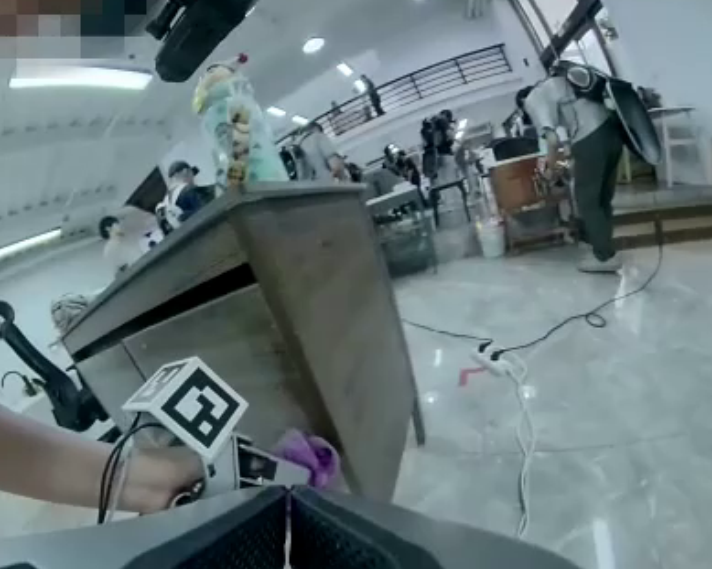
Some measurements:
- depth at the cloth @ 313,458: 26.0cm.
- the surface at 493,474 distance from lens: 60.8cm.
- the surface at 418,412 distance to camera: 76.5cm.
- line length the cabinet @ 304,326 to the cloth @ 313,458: 14.7cm.
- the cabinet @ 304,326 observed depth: 28.3cm.
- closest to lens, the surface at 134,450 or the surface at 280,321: The surface at 134,450.
